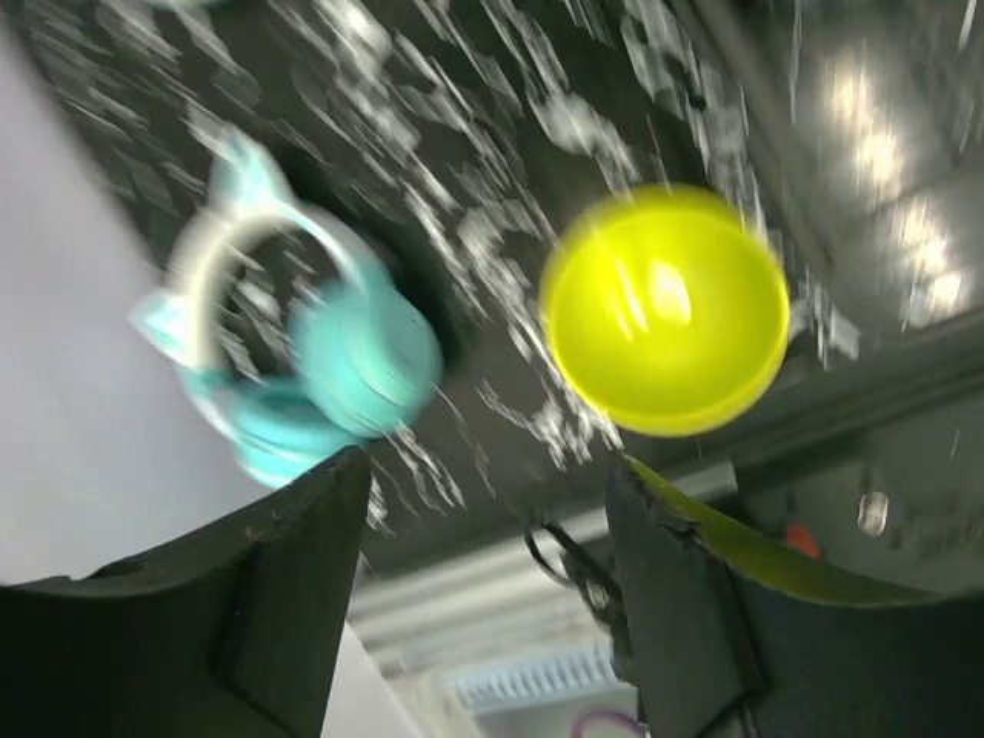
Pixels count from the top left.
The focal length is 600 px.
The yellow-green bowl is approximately 13.5 cm in width.
